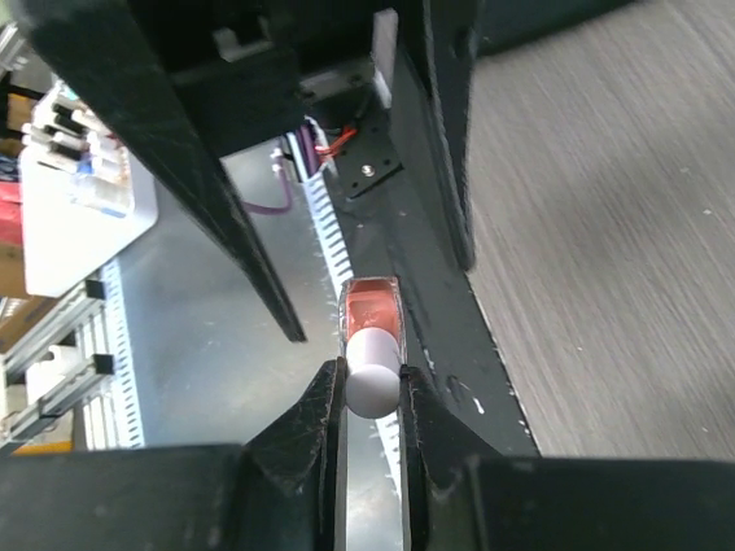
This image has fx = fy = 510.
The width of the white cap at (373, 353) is 13 millimeters.
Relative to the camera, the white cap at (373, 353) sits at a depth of 135 millimeters.
